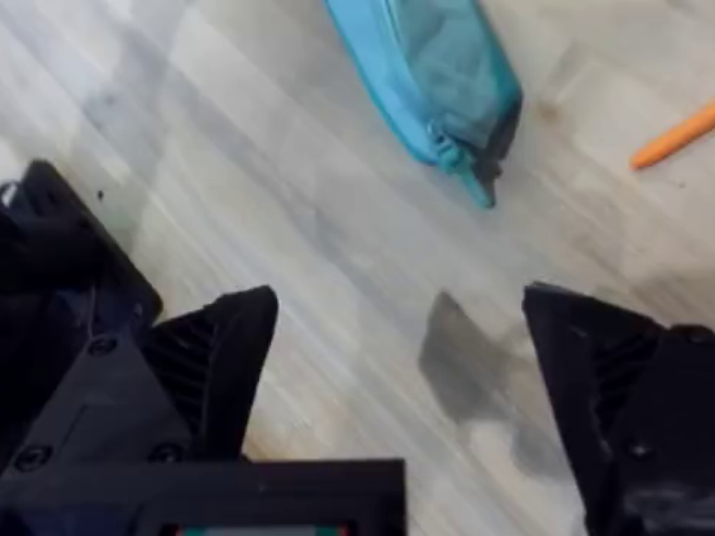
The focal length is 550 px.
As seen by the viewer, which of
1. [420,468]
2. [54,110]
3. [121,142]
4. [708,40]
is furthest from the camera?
[54,110]

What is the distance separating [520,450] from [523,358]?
2.17 inches

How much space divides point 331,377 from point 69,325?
0.257m

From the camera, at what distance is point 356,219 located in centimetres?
37.2

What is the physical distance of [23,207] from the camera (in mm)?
519

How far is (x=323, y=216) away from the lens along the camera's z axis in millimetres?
384

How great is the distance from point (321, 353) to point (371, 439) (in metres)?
0.068

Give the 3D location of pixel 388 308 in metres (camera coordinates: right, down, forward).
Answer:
(0.020, 0.027, 0.361)

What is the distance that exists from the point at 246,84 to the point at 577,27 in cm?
23.8

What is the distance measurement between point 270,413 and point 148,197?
0.677 ft

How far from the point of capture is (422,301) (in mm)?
349

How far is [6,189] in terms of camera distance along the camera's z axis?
1.785 ft

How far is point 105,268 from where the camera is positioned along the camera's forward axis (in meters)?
0.474

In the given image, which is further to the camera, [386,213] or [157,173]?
[157,173]

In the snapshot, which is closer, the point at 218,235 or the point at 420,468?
the point at 420,468

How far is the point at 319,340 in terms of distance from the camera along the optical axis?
0.386m

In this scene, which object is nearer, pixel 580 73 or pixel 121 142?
pixel 580 73

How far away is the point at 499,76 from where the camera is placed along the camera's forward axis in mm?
298

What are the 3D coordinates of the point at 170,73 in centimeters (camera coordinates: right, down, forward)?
(-15.1, -15.9, 45.4)

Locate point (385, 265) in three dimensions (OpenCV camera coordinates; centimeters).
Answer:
(1.9, -0.1, 36.1)

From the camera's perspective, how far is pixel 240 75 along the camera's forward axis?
0.419 meters

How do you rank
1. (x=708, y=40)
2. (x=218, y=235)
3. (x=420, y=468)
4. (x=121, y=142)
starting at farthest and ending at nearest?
(x=121, y=142) > (x=218, y=235) > (x=420, y=468) > (x=708, y=40)

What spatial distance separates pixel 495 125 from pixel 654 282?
12.2 cm
